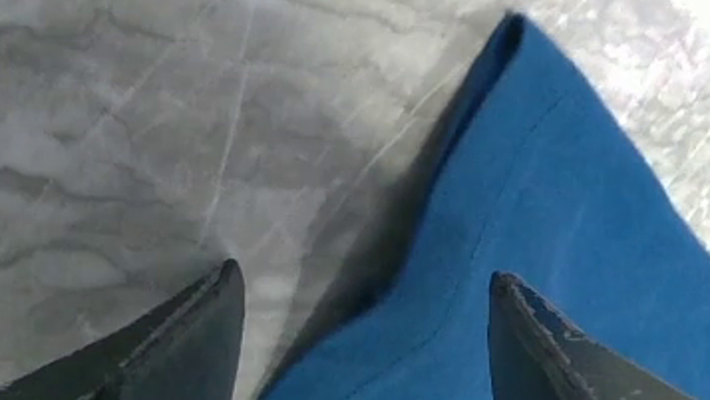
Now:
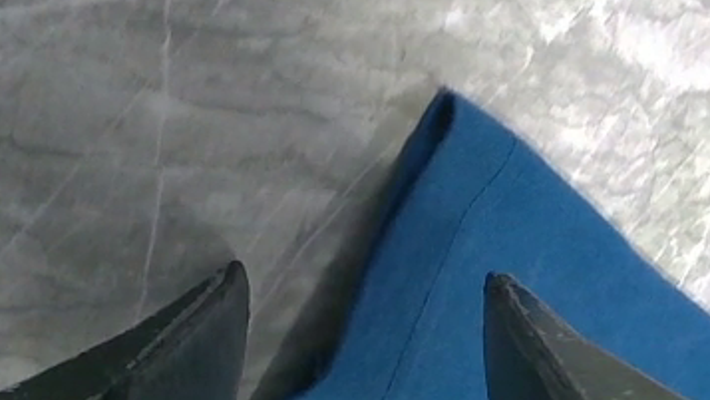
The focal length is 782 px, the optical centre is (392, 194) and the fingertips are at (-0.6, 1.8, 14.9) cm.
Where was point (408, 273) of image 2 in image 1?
[465, 203]
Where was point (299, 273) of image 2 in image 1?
[363, 193]
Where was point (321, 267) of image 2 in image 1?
[384, 188]
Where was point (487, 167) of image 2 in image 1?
[545, 98]
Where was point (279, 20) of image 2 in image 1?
out of view
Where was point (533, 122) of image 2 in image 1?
[588, 58]
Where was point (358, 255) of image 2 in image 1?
[421, 179]
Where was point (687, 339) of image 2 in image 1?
out of view
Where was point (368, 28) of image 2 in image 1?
out of view
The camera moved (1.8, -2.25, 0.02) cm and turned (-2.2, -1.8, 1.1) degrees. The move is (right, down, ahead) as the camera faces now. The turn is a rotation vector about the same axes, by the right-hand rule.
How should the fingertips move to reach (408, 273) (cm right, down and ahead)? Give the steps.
In image 1: (465, 203)
Lens distortion: small
Without the rotation = (465, 203) rotated by (2.2, 1.8, -1.1) degrees = (490, 171)
Disparity in y = 171 - 273 = -102 px
Pixels from centre = 171 - 194 = -23 px
Depth = (focal length * move down - pixels from centre * move ahead) / disparity = (782 * (-2.25) - (-23) * 0.02) / (-102) = (-1759.5 - (-0.46)) / (-102) = -1759.04 / (-102) = 17.2 cm
Right of the camera = (x - centre x) * depth / focal length = (408 - 392) * 17.2 / 782 = 0.4 cm
Down from the camera = (y - centre y) * depth / focal length = (273 - 194) * 17.2 / 782 = 1.7 cm
Offset = (right, down, depth) - fingertips = (0.4, 1.7, 17.2) - (-0.6, 1.8, 14.9) = (1.0, -0.1, 2.3) cm
Would the fingertips close on that exact spot? no
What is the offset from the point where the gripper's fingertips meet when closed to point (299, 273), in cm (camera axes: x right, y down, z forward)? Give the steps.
In image 1: (363, 193)
Lens distortion: small
Without the rotation = (363, 193) rotated by (2.2, 1.8, -1.1) degrees = (387, 163)
Disparity in y = 163 - 273 = -110 px
Pixels from centre = 163 - 194 = -31 px
Depth = (focal length * move down - pixels from centre * move ahead) / disparity = (782 * (-2.25) - (-31) * 0.02) / (-110) = (-1759.5 - (-0.62)) / (-110) = -1758.88 / (-110) = 16.0 cm
Right of the camera = (x - centre x) * depth / focal length = (299 - 392) * 16.0 / 782 = -1.9 cm
Down from the camera = (y - centre y) * depth / focal length = (273 - 194) * 16.0 / 782 = 1.6 cm
Offset = (right, down, depth) - fingertips = (-1.9, 1.6, 16.0) - (-0.6, 1.8, 14.9) = (-1.3, -0.2, 1.1) cm
Would the fingertips close on that exact spot? maybe
